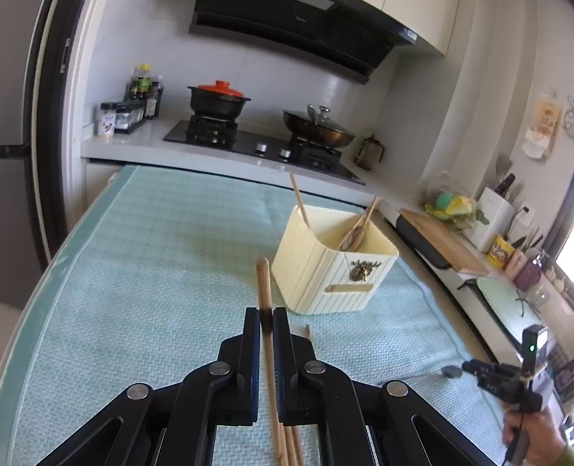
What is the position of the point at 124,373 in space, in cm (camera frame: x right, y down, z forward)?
(-17.5, 15.2, 21.8)

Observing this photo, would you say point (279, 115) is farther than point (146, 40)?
Yes

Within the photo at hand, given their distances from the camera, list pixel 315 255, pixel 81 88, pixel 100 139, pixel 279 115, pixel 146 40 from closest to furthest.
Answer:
pixel 315 255 < pixel 81 88 < pixel 100 139 < pixel 146 40 < pixel 279 115

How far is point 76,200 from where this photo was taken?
24.77 inches

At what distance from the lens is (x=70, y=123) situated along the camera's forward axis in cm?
48.5

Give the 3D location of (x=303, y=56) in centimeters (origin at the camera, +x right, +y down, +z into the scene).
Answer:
(9.6, -82.3, 103.5)

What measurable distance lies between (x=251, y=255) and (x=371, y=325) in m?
0.250

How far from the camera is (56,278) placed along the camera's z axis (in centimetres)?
27.0

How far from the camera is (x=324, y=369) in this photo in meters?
0.073

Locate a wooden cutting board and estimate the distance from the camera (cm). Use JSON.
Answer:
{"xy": [443, 238], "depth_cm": 73.6}

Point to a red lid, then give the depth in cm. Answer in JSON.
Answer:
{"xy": [222, 88], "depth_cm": 85.9}

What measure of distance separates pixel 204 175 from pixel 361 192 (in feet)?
1.737

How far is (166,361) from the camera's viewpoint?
25.5 cm

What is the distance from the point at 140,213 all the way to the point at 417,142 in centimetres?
113.9

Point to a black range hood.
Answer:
(291, 16)

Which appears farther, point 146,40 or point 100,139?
point 146,40

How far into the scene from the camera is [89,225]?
1.278 ft

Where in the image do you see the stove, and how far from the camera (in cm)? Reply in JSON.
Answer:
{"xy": [261, 147], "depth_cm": 87.8}

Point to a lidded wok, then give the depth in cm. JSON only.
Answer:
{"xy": [317, 129], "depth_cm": 93.7}

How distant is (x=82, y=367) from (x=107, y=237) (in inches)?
9.86

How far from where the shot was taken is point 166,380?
0.235m

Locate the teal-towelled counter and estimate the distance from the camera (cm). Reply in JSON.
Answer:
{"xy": [145, 264], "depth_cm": 36.5}

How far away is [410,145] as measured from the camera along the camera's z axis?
111.0cm
